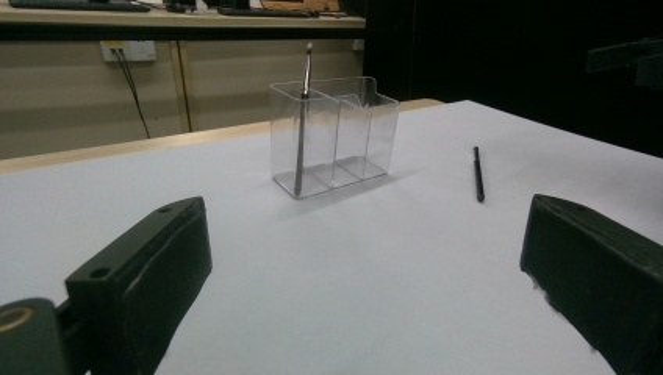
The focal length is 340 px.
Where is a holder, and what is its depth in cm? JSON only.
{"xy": [335, 127], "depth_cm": 31.7}
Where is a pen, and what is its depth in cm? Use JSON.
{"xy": [477, 161], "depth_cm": 43.9}
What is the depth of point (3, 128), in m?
1.101
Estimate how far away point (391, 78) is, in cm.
153.9
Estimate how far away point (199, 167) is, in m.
0.379
